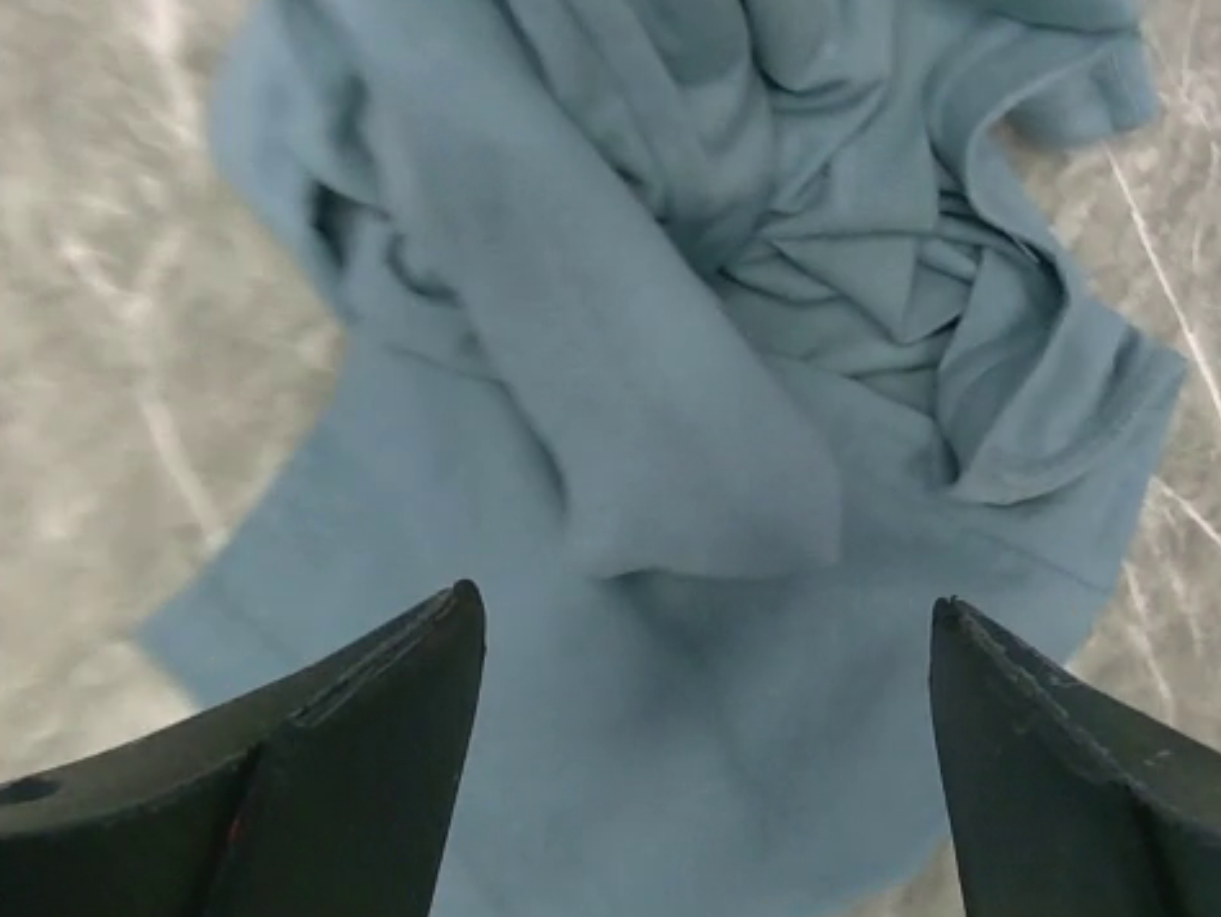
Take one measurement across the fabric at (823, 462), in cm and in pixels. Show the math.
Actual span ≈ 24.6 cm
Opposite edges: (292, 462), (1152, 462)
Span in the image = 1152 − 292 = 860 px
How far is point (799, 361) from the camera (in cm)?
27.5
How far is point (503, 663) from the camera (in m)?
0.265
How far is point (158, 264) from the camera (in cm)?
26.0
